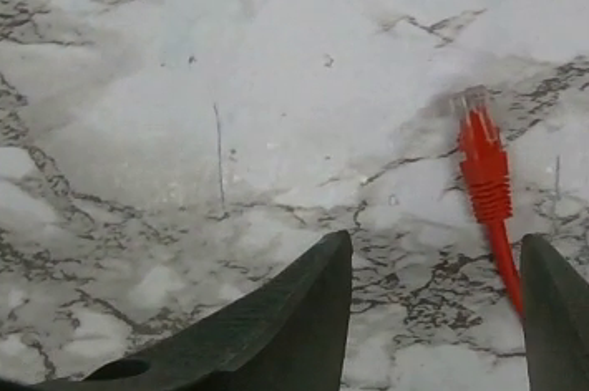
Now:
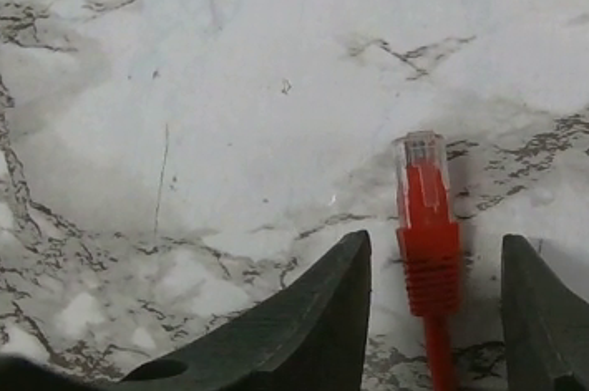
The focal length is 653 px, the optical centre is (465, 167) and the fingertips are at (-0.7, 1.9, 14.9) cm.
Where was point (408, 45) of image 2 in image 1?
[432, 19]
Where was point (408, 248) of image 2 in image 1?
[471, 174]
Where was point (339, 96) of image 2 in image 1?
[379, 65]
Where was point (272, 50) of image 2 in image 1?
[309, 30]
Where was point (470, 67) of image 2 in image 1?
[485, 33]
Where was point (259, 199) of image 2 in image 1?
[322, 157]
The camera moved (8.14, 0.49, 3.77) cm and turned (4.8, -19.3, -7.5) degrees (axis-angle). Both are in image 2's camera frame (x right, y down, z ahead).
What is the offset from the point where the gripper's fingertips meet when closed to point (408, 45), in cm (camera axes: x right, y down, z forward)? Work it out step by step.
Same point in image 1: (432, 19)
Lens distortion: small
Without the rotation = (432, 19) rotated by (-4.8, 19.3, 7.5) degrees = (673, 82)
Parallax in x = 673 - 408 = 265 px
Pixels from centre = 673 - 465 = 208 px
Depth = (focal length * move right - pixels from centre * move ahead) / parallax = (653 * 8.14 - 208 * 3.77) / 265 = (5315.42 - 784.16) / 265 = 4531.26 / 265 = 17.1 cm
Right of the camera = (x - centre x) * depth / focal length = (408 - 465) * 17.1 / 653 = -1.5 cm
Down from the camera = (y - centre y) * depth / focal length = (45 - 167) * 17.1 / 653 = -3.2 cm
From the fingertips = (right, down, depth) - fingertips = (-1.5, -3.2, 17.1) - (-0.7, 1.9, 14.9) = (-0.8, -5.1, 2.2) cm
Is that point where the fingertips would close? no
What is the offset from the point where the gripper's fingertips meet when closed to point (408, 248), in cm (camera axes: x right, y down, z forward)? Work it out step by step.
Same point in image 1: (471, 174)
Lens distortion: small
Without the rotation = (471, 174) rotated by (-4.8, 19.3, 7.5) degrees = (696, 247)
Parallax in x = 696 - 408 = 288 px
Pixels from centre = 696 - 465 = 231 px
Depth = (focal length * move right - pixels from centre * move ahead) / parallax = (653 * 8.14 - 231 * 3.77) / 288 = (5315.42 - 870.87) / 288 = 4444.55 / 288 = 15.4 cm
Right of the camera = (x - centre x) * depth / focal length = (408 - 465) * 15.4 / 653 = -1.3 cm
Down from the camera = (y - centre y) * depth / focal length = (248 - 167) * 15.4 / 653 = 1.9 cm
From the fingertips = (right, down, depth) - fingertips = (-1.3, 1.9, 15.4) - (-0.7, 1.9, 14.9) = (-0.6, 0.0, 0.5) cm
Is that point where the fingertips would close? yes
